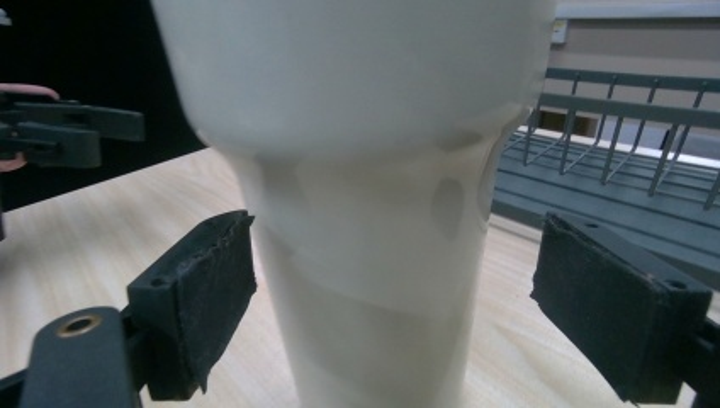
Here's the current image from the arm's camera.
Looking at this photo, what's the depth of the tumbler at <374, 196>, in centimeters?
8.2 centimeters.
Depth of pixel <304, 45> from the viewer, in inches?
2.4 inches.
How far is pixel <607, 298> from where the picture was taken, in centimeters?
7.3 centimeters.
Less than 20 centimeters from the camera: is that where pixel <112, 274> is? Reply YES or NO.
NO.
